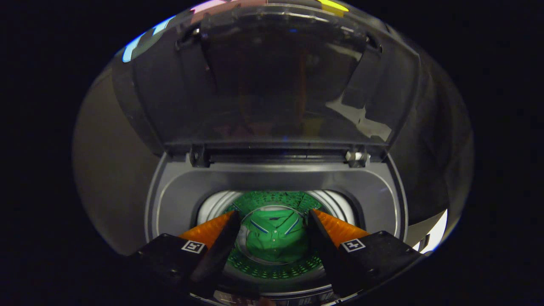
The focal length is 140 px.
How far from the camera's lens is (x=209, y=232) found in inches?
3.53

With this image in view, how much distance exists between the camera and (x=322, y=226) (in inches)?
4.24

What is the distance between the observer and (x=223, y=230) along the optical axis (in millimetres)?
99

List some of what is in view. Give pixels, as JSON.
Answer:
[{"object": "green shirt", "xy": [273, 238]}, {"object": "washer", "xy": [272, 180]}, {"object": "drum", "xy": [339, 204]}, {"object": "lid", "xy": [272, 81]}]

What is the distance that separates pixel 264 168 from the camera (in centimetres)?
15.8

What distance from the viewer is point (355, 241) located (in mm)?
65

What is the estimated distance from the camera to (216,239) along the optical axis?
8.0cm
